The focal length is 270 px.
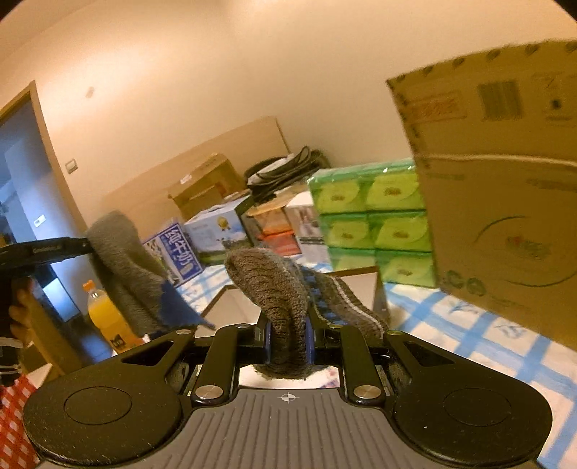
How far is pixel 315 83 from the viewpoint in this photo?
4.080 ft

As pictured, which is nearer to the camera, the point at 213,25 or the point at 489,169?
the point at 489,169

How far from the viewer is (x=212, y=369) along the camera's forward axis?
6.6 cm

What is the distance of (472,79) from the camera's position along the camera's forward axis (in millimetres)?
208

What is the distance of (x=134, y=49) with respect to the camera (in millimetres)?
1302

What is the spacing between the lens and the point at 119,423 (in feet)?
0.129

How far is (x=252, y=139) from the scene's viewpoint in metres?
1.781

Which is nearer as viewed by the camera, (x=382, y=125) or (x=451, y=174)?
(x=451, y=174)

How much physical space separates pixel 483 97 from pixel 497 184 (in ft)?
0.356

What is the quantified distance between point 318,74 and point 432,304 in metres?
1.248

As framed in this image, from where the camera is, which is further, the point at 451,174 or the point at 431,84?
the point at 451,174

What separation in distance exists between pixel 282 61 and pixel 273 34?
0.638ft

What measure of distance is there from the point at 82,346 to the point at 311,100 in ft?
9.853

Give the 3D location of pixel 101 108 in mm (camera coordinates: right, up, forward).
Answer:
(-1274, 967, 1336)

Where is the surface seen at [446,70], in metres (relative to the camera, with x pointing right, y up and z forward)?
(0.194, 0.217, 0.231)

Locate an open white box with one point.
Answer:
[356,284]

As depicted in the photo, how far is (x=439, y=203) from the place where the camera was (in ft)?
1.225

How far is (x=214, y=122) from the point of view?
5.515 ft
